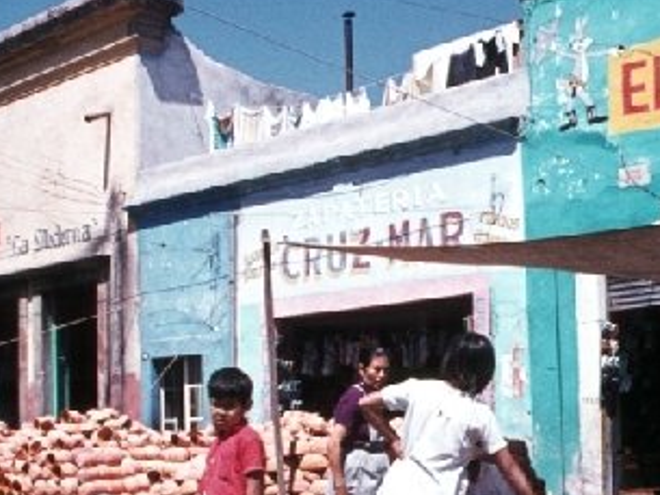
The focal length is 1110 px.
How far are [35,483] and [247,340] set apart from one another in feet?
12.5

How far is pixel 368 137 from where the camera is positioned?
43.1ft

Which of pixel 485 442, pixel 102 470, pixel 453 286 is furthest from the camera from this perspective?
pixel 453 286

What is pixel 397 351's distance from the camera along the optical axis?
12708 millimetres

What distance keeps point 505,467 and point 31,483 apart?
740 centimetres

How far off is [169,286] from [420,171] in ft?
14.4

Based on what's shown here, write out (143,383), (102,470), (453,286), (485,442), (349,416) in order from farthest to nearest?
(143,383) > (453,286) > (102,470) > (349,416) > (485,442)

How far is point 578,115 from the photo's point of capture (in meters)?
11.2

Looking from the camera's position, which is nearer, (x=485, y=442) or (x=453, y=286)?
(x=485, y=442)

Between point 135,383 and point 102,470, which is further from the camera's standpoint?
point 135,383

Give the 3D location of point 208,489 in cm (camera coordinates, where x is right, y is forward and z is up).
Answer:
(-59, 529, -117)

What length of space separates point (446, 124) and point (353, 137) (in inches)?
56.0

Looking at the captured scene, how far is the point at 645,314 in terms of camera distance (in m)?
11.0

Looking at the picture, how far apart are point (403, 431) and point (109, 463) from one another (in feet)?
18.5

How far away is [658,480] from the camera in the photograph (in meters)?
11.1

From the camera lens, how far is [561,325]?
1107cm

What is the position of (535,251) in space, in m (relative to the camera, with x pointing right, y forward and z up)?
(1.25, 6.92, -0.03)

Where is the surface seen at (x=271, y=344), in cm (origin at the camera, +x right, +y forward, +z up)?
(-45, 848, -74)

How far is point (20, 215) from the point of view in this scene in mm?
17836

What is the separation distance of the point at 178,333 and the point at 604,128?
6.53 m

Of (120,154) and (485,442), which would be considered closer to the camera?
(485,442)

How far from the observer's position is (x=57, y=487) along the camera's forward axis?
35.1 ft

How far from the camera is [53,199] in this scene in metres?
17.2
